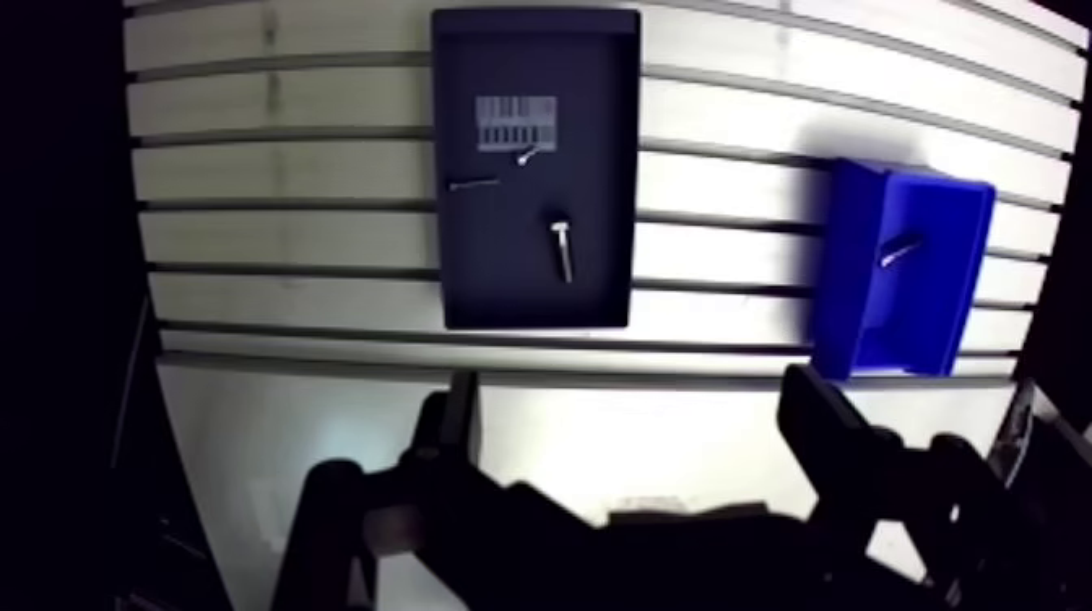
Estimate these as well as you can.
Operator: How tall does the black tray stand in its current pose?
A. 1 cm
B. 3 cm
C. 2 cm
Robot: B
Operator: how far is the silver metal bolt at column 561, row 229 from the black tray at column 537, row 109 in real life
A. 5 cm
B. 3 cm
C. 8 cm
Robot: C
